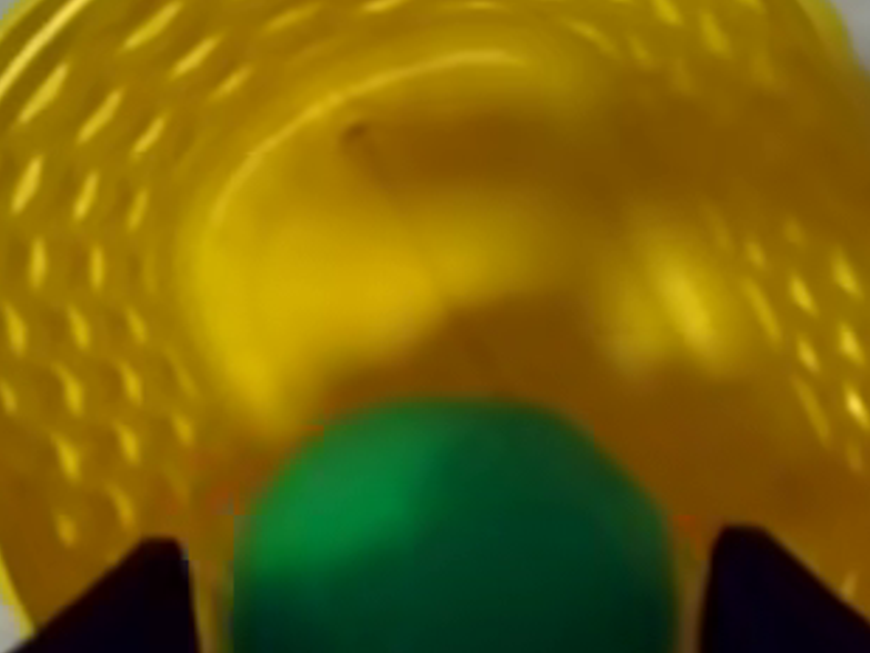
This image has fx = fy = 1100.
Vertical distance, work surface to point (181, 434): 3 centimeters
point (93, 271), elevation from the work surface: 5 centimeters
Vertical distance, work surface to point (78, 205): 5 centimeters
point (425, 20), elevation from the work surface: 2 centimeters
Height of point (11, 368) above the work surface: 8 centimeters
